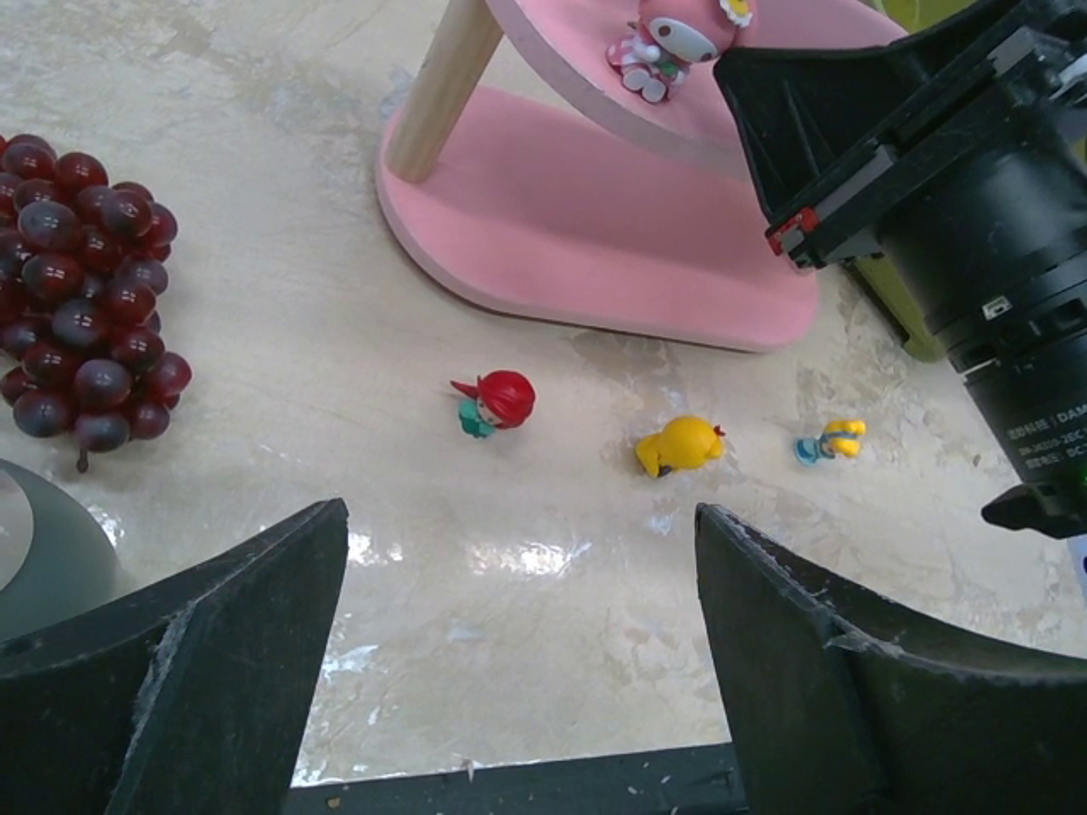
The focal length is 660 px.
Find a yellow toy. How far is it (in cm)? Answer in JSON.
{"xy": [688, 440], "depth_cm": 42.6}
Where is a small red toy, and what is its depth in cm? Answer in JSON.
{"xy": [500, 403], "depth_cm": 37.6}
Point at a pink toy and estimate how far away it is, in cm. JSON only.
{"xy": [673, 34], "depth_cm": 25.7}
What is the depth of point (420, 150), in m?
0.393
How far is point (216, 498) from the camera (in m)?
0.329
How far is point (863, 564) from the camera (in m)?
0.543
